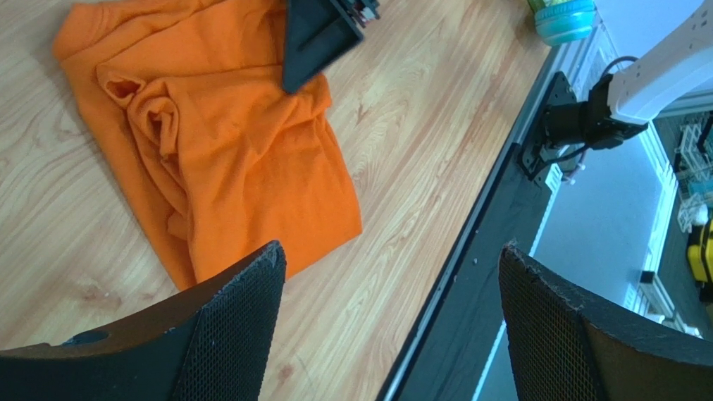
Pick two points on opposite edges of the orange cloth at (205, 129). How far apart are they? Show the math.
Actual size ≈ 17.9 cm
Endpoints: (113, 172), (323, 76)
Size in the image = √((323 - 113)² + (172 - 76)²) = 231 px
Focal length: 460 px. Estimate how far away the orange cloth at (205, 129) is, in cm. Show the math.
Distance = focal length × actual size / size in the image = 460 × 17.9 / 231 = 35.6 cm
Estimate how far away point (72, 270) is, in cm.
30.9
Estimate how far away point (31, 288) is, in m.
0.29
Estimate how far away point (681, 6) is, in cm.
78.1
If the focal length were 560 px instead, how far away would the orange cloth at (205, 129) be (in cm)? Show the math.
Distance = focal length × actual size / size in the image = 560 × 17.9 / 231 = 43.4 cm
